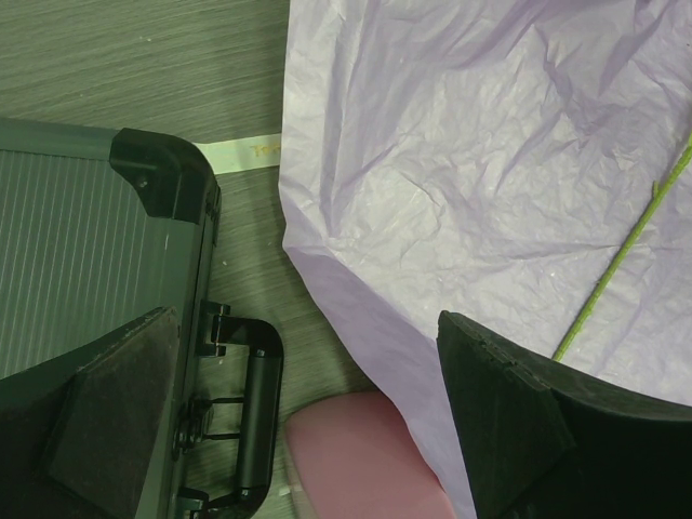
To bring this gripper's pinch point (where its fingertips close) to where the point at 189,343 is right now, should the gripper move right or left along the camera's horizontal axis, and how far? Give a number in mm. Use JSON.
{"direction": "left", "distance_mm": 77}

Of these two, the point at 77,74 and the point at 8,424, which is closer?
the point at 8,424

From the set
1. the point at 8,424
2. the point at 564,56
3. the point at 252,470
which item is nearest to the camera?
the point at 8,424

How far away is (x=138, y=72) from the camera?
35.2 cm

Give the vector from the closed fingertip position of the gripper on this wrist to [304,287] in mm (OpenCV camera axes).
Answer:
(-19, 3, 206)

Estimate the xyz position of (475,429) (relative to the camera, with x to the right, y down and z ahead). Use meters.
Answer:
(0.032, 0.042, 0.118)

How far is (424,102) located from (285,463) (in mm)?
284

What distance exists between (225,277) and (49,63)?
21.5 centimetres

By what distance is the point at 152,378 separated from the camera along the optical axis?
0.401 ft

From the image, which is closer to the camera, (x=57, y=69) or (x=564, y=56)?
(x=57, y=69)

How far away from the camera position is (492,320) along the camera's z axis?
1.231ft

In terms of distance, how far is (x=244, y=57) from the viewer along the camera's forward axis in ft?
1.204

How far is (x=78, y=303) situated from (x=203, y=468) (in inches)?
6.24

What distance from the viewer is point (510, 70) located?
36.5cm

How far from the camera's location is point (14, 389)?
7.8 cm

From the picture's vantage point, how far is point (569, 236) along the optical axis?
1.285 feet

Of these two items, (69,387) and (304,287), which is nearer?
(69,387)

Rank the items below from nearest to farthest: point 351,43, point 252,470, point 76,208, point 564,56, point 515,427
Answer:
point 515,427 < point 76,208 < point 351,43 < point 252,470 < point 564,56

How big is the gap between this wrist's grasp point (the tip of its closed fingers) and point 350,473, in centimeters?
12.7

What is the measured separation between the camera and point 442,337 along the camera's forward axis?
0.147 metres

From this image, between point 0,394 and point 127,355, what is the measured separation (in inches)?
1.25

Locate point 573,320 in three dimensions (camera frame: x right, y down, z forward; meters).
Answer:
(0.182, 0.049, 0.386)

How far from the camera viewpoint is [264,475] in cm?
31.9

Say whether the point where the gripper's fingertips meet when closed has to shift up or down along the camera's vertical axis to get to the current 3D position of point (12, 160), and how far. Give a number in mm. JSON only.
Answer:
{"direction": "up", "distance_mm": 71}

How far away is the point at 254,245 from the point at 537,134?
24.3 cm

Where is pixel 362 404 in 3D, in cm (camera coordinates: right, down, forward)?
(1.1, 9.9, 32.0)

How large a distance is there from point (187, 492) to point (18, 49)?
0.348m
